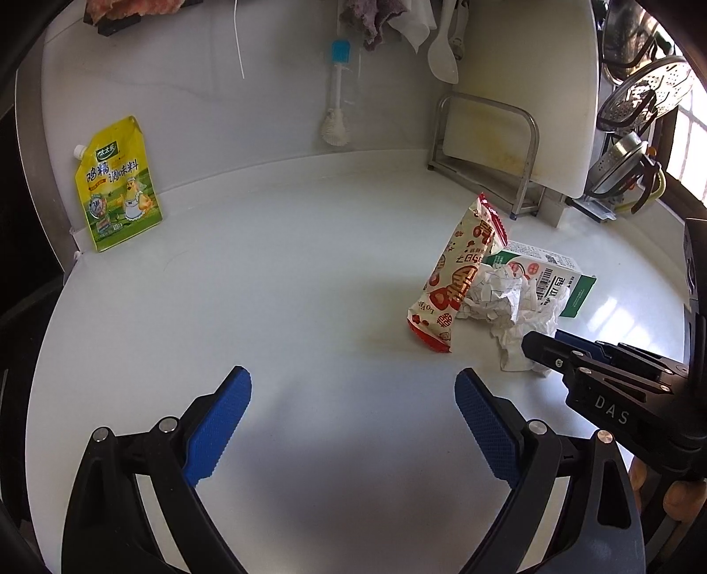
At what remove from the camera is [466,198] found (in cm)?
39.2

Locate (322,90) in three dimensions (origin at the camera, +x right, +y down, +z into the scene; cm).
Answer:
(-4.7, -31.3, 32.5)

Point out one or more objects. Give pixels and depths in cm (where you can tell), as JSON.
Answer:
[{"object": "white tissue", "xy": [518, 348], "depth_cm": 15.9}, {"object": "yellow seasoning pouch", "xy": [117, 185]}]

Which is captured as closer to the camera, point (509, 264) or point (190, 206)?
point (509, 264)

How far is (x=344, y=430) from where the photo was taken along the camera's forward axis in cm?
14.3

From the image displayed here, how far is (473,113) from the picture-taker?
13.51 inches

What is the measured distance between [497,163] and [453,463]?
1.347ft

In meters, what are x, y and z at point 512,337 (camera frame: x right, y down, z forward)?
(0.108, 0.029, 0.161)

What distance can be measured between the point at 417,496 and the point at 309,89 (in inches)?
18.73

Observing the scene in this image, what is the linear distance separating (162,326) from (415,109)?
0.51 metres

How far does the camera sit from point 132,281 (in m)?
0.23

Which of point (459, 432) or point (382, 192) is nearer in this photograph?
point (459, 432)

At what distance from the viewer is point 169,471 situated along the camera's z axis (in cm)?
4.6

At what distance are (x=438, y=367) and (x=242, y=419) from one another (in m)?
0.13

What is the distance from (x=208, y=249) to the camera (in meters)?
0.27

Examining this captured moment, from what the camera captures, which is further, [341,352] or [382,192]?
[382,192]

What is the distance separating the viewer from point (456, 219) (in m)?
0.33

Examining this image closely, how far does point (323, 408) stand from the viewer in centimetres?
15.3
